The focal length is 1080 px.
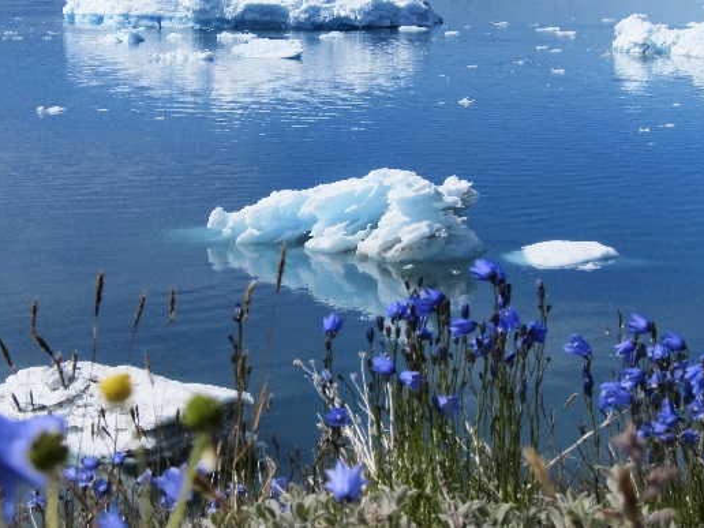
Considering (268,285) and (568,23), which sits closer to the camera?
(268,285)

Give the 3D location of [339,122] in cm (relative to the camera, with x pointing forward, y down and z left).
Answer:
(1469, -192, 18)

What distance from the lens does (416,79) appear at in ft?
64.0

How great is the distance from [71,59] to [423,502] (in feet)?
73.5

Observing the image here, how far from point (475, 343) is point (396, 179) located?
248 inches

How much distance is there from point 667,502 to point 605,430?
2284 mm

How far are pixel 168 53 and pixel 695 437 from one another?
2227cm

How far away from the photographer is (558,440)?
17.1 ft

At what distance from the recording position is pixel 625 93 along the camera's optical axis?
17496 millimetres

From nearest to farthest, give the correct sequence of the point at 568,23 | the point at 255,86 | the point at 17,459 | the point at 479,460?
the point at 17,459 < the point at 479,460 < the point at 255,86 < the point at 568,23

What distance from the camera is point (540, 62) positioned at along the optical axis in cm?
2207

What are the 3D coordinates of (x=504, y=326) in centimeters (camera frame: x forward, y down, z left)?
(215, 12, -30)

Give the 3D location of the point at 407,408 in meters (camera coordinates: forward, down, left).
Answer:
(2.50, 0.33, -0.13)

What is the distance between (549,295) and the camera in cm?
748

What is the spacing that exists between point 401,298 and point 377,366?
5.82m

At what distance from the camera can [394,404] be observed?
258 centimetres

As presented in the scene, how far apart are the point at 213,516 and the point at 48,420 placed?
1.25 m

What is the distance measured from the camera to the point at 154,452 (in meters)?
4.71

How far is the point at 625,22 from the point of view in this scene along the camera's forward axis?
24244mm

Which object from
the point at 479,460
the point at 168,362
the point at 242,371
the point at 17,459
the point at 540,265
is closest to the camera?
the point at 17,459

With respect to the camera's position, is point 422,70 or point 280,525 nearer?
point 280,525

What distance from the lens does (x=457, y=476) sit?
236 cm

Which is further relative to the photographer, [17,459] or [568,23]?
[568,23]
